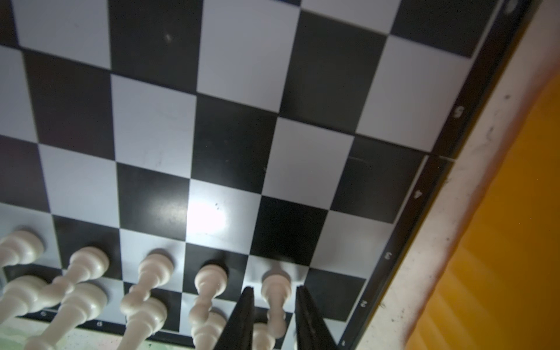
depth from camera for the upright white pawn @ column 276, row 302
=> 93 mm
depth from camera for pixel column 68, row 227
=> 95 mm
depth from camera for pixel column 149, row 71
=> 72 mm
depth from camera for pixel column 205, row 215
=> 92 mm
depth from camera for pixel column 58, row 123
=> 79 mm
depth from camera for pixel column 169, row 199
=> 89 mm
